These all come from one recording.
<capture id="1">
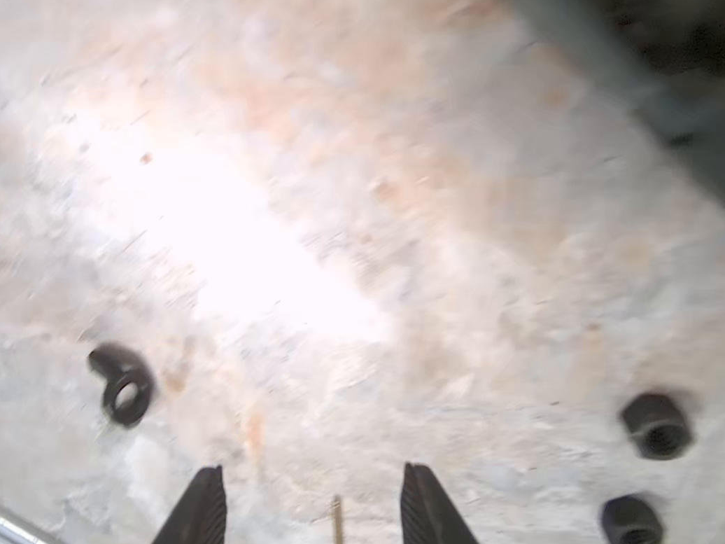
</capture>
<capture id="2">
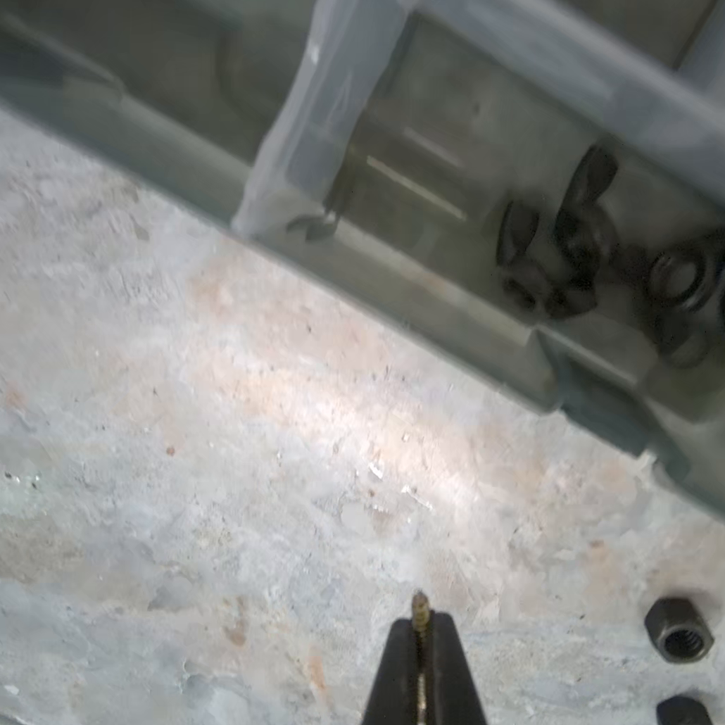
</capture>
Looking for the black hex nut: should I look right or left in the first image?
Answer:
right
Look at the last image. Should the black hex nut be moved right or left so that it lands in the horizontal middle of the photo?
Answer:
left
